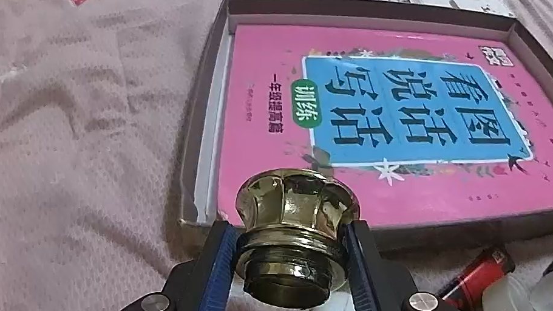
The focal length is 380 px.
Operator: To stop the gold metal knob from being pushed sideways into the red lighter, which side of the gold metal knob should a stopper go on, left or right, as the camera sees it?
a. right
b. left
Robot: a.
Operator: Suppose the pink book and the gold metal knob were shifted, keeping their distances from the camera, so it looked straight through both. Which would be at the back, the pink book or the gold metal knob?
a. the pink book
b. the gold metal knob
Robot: a.
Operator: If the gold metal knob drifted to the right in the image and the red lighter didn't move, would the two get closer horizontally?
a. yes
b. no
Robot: a.
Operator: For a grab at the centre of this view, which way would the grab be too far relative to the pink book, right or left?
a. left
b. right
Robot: a.
